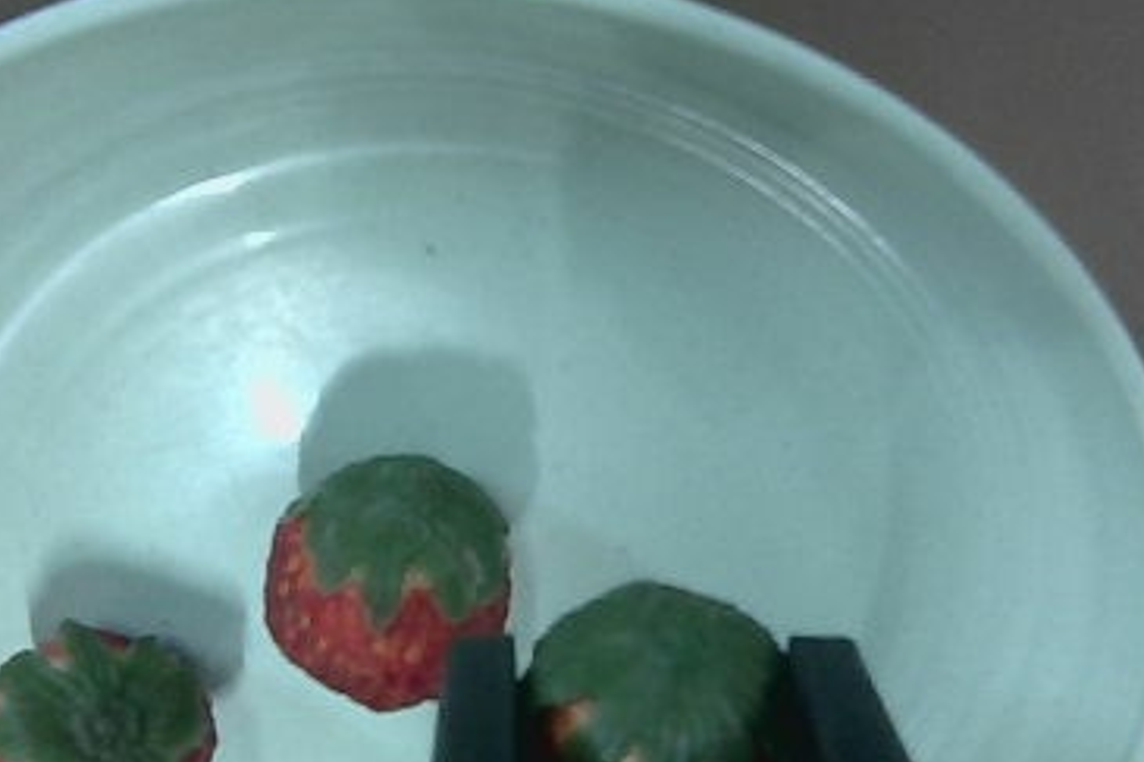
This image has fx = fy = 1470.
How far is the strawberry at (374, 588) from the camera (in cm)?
17.9
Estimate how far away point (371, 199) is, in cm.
17.2
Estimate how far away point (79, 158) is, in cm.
16.2
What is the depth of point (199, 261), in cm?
17.6
